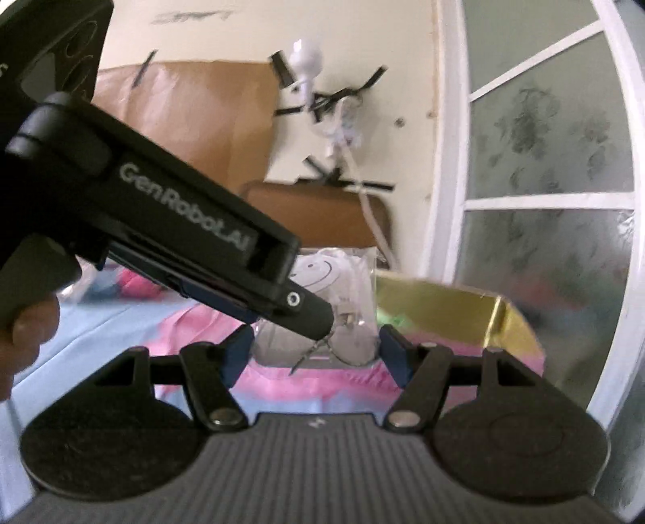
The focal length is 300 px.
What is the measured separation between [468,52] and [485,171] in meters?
0.360

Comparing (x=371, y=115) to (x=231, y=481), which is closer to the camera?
(x=231, y=481)

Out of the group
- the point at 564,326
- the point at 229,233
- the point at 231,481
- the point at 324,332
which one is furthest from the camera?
the point at 564,326

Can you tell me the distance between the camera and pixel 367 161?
0.689 m

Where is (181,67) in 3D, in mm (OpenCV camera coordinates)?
(-349, -498, 619)

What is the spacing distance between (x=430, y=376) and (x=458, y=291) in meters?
0.443

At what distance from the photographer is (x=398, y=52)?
0.661m

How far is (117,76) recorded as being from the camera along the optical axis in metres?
0.605

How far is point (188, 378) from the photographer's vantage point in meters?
0.071

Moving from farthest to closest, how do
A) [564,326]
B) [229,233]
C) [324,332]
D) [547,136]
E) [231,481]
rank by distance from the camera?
[547,136], [564,326], [324,332], [229,233], [231,481]

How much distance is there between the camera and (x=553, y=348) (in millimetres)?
318

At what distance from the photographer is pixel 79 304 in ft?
1.019

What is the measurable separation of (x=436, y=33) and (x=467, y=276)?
697 mm

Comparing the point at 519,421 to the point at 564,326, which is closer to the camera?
the point at 519,421

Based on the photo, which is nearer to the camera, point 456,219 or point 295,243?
point 295,243

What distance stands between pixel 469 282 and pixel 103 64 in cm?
116.5

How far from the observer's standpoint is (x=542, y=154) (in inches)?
14.57

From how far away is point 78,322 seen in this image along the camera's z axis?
0.264 meters

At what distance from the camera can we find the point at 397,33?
65.3 cm

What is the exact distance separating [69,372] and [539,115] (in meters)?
0.714

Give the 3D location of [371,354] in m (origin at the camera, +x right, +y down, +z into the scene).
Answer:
(0.025, 0.042, 0.123)

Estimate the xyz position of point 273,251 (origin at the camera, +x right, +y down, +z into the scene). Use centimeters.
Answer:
(-1.0, -0.1, 7.5)

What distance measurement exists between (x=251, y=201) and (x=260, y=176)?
0.213 feet
